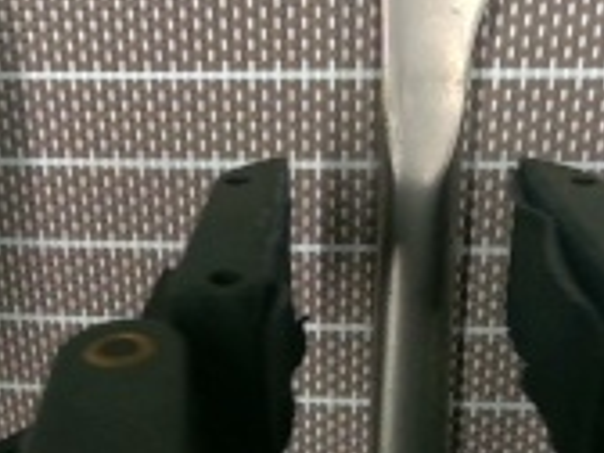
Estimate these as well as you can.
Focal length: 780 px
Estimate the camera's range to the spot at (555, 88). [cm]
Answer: Its depth is about 10.7 cm.
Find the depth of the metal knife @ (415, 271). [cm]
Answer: That's 11.4 cm.
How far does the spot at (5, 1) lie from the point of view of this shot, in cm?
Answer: I'd estimate 11.5 cm.
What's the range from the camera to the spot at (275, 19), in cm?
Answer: Around 11.0 cm.
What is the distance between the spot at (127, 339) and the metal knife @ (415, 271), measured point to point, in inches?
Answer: It's about 2.1 in.
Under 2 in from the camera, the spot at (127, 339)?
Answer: No.
